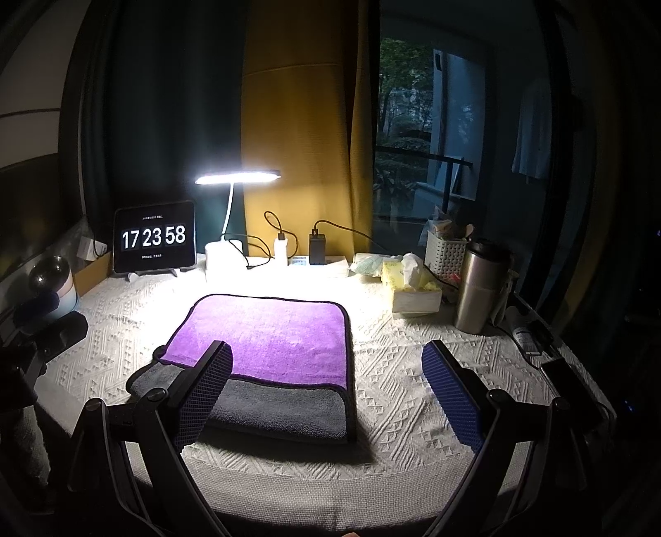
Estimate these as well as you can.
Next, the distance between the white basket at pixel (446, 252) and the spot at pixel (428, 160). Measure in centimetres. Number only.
197.3
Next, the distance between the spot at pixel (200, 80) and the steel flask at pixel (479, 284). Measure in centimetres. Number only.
77.6
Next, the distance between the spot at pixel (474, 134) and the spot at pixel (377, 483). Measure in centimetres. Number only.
260.5
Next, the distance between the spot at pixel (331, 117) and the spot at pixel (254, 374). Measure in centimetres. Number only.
51.5
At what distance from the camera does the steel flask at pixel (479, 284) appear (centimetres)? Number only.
37.6
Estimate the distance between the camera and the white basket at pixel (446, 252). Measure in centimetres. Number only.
55.8
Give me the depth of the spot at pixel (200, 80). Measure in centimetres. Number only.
45.2
